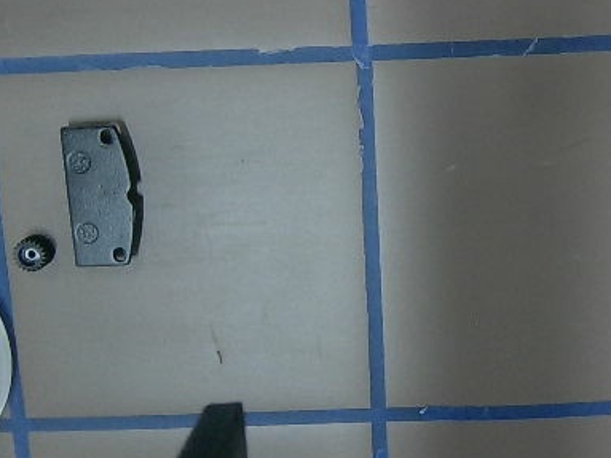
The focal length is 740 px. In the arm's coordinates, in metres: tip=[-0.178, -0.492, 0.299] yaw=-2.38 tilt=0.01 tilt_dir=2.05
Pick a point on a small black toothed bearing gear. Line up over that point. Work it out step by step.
Small black toothed bearing gear: pixel (37, 249)
Spot straight below the gripper: (432, 183)
Error right in the image ~ -0.249 m
Error up in the image ~ -0.036 m
Image right, in the arm's axes = (cos(yaw), sin(yaw)) = (cos(-2.38), sin(-2.38)) = (-0.724, -0.690)
Image up, in the arm's axes = (-sin(yaw), cos(yaw)) = (0.690, -0.724)
Move = error right * image right + error up * image up = -0.249 * (-0.724, -0.690) + (-0.036) * (0.690, -0.724) = (0.155, 0.198) m
Goal = tip + move = (-0.178, -0.492) + (0.155, 0.198) = (-0.023, -0.294) m
Distance to move = sqrt(0.155**2 + 0.198**2) = 0.251 m
Already lined up (within 0.02 m)? 0.251 >= 0.02, so no
